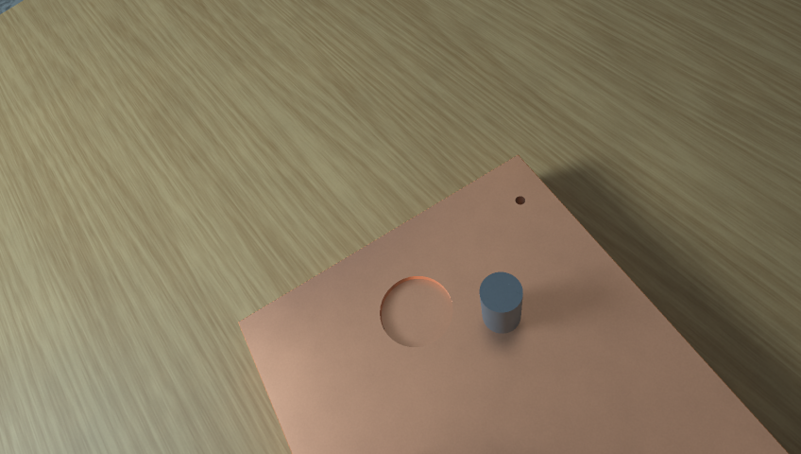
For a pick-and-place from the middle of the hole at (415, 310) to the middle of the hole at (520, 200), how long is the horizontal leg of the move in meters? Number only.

0.083

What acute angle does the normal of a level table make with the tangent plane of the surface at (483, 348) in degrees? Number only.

90

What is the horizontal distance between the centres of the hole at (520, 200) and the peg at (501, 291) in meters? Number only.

0.066

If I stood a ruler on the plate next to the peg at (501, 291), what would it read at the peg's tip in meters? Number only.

0.033

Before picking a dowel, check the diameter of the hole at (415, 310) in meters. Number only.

0.038

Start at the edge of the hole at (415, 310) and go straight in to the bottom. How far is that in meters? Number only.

0.004

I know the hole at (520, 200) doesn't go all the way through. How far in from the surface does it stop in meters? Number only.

0.007

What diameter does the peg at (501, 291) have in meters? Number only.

0.019

